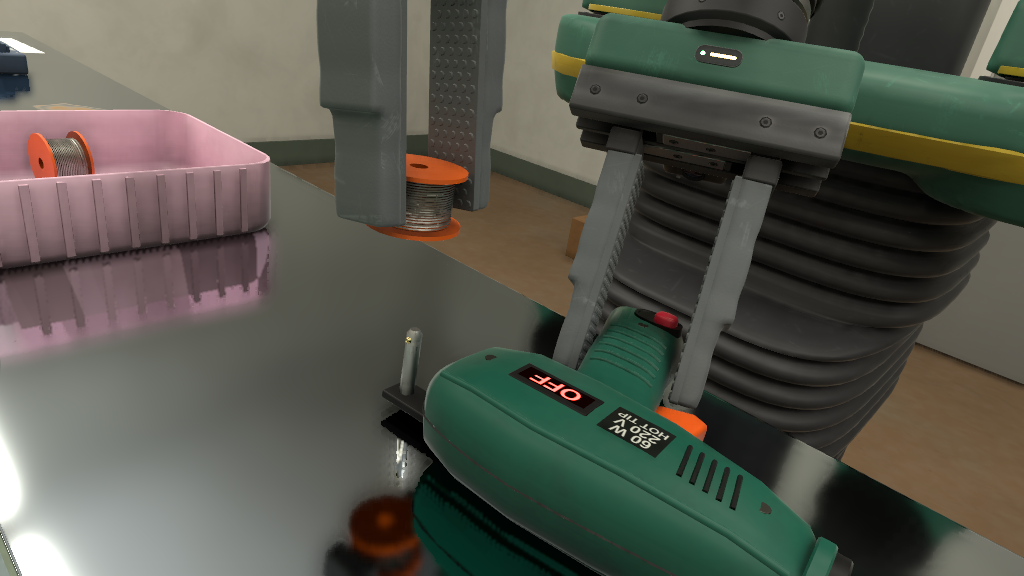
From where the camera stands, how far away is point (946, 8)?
643 mm

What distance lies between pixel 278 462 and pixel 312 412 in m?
0.030

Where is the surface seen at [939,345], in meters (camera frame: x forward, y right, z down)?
(2.193, 1.465, 0.197)

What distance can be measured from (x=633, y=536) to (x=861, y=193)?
47.6 centimetres

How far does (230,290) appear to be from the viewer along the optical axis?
0.325m

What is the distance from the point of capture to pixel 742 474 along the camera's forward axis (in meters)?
0.188

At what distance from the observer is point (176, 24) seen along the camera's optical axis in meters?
2.536

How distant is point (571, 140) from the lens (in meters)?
3.209

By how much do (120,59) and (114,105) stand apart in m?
2.211

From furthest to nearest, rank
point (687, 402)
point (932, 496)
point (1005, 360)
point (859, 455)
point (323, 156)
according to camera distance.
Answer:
point (323, 156)
point (1005, 360)
point (859, 455)
point (932, 496)
point (687, 402)

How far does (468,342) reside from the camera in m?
0.312

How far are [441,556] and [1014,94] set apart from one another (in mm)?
476

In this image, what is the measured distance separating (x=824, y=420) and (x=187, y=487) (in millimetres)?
542

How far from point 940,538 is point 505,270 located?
208.4 cm

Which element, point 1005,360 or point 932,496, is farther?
point 1005,360

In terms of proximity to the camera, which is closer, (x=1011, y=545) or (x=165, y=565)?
(x=165, y=565)

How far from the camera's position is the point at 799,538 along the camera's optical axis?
0.557ft

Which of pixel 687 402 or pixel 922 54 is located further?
pixel 922 54

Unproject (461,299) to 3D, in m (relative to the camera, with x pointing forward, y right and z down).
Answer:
(0.355, -0.028, 0.006)

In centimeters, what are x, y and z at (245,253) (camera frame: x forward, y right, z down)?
(36.8, -15.3, -2.0)

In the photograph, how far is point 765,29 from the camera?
261mm

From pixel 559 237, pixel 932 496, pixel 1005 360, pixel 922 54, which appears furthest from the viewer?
pixel 559 237

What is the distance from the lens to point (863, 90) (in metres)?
0.449
